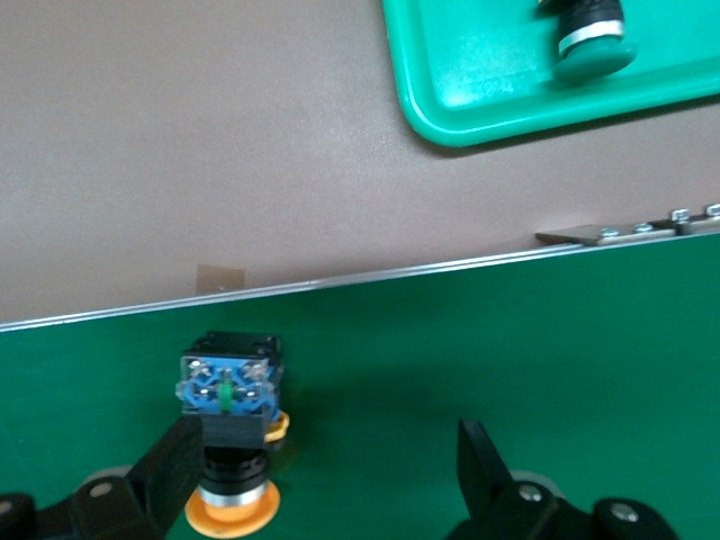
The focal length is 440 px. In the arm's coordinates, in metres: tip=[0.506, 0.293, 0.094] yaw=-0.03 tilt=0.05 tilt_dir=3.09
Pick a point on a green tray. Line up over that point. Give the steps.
Green tray: pixel (474, 61)
Going straight down, the gripper lands at: (341, 396)
Gap right in the picture: about 0.070 m
Gap up in the picture: about 0.166 m
Picture right, in the arm's axes = (cos(yaw), sin(yaw)) = (cos(-0.03), sin(-0.03)) = (1.000, -0.030)
Picture up, in the arm's axes = (-sin(yaw), cos(yaw)) = (0.030, 1.000)
Move = gap right * picture right + gap up * picture up = 0.070 * (1.000, -0.030) + 0.166 * (0.030, 1.000) = (0.075, 0.164) m
Goal = tip + move = (0.506, 0.293) + (0.075, 0.164) = (0.581, 0.457) m
Length of the move = sqrt(0.075^2 + 0.164^2) = 0.180 m
Lined up already (within 0.02 m)? 0.180 >= 0.02, so no
